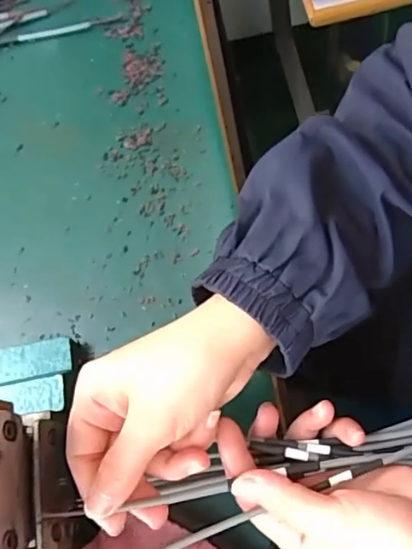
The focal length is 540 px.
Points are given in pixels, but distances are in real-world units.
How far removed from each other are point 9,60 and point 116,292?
0.783ft

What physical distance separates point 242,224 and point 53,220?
0.601 feet

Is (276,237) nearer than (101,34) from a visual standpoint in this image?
Yes

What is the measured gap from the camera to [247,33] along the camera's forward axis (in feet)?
4.180

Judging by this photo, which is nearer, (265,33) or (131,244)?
(131,244)

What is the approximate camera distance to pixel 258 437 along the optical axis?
1.052 feet

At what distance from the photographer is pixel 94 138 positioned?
1.508ft

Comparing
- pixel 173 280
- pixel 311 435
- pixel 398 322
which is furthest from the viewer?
pixel 398 322

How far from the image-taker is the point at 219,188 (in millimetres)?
417

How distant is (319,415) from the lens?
30.9cm

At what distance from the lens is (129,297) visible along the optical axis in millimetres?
408

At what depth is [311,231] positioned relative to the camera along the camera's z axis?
285 mm

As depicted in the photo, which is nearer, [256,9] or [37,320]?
[37,320]

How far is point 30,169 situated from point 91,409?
0.242 meters

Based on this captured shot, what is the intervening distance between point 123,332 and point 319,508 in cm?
18.9

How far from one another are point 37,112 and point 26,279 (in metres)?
0.143

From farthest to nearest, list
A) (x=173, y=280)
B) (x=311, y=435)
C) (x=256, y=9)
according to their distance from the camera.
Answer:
(x=256, y=9) → (x=173, y=280) → (x=311, y=435)

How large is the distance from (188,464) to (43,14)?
0.415m

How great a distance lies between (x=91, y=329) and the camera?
40.6 centimetres

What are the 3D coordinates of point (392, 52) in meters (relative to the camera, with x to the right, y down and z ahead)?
(0.123, -0.144, 0.343)

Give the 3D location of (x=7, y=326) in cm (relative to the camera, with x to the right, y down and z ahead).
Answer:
(-13.8, 3.9, 42.1)

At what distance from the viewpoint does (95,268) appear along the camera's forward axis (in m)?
0.423

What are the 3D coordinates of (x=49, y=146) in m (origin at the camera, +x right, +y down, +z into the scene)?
(-0.118, -0.101, 0.465)
